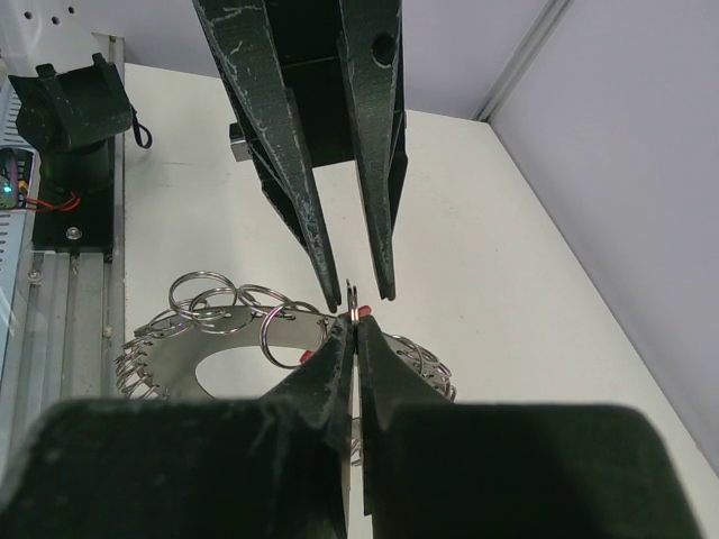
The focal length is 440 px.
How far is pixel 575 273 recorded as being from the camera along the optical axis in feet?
2.390

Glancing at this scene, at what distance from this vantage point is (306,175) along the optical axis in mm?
144

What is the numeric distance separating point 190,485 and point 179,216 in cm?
52.7

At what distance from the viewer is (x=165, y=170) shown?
544 mm

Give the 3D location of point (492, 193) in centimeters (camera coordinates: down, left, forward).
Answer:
(-14.1, -23.5, 78.1)

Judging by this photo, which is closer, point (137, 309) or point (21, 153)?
point (137, 309)

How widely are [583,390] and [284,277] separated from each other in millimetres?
422

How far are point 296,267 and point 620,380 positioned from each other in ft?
1.587

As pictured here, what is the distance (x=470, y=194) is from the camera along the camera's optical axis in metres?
0.752

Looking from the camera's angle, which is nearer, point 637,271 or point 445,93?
point 637,271

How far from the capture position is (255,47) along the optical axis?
133 mm

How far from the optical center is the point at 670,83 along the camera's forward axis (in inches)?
25.15

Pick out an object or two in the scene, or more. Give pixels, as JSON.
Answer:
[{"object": "small split ring", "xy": [355, 303]}]

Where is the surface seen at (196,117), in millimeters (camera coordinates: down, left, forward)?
(-222, 236, 621)

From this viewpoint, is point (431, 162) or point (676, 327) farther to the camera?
point (431, 162)

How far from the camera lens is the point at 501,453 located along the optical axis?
0.032 meters

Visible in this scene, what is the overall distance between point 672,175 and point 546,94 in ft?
0.971

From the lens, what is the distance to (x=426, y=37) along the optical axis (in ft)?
2.627
